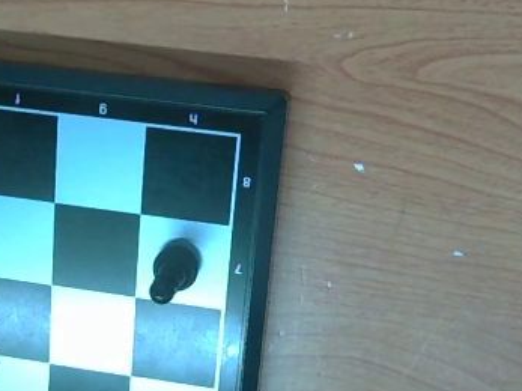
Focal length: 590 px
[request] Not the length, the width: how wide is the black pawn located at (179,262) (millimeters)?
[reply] 15 mm
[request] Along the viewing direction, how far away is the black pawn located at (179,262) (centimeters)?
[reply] 20.2 cm
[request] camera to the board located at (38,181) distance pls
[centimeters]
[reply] 20.9 cm
